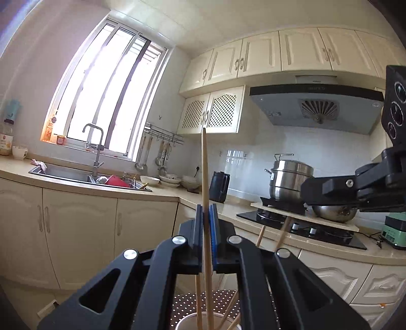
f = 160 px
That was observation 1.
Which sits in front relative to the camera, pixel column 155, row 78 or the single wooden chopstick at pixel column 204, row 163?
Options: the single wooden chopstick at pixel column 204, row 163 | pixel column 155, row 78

the single wooden chopstick at pixel column 204, row 163

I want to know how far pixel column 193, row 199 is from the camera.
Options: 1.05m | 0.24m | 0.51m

1.05m

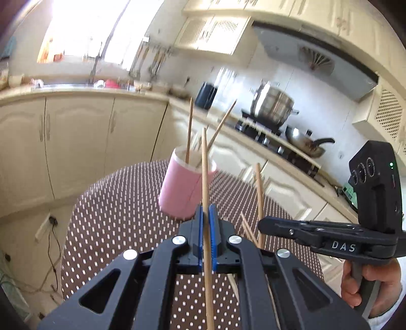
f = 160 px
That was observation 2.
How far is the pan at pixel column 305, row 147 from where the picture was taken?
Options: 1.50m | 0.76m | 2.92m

0.76m

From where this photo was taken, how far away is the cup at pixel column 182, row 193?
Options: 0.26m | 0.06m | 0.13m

0.26m

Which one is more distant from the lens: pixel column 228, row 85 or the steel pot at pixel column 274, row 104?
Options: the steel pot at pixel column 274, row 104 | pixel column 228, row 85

pixel column 228, row 85

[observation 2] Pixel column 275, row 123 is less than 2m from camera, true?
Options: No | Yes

Yes

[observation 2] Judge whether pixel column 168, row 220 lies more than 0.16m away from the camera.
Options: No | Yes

Yes

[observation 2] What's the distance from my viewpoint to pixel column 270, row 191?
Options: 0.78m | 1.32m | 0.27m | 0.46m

0.78m

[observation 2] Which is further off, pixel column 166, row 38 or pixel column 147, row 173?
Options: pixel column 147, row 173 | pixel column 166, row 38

pixel column 166, row 38

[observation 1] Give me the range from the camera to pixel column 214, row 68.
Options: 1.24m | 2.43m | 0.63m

1.24m

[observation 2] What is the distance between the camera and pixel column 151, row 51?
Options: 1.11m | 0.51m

1.11m

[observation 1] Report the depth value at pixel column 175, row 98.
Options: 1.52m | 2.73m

1.52m

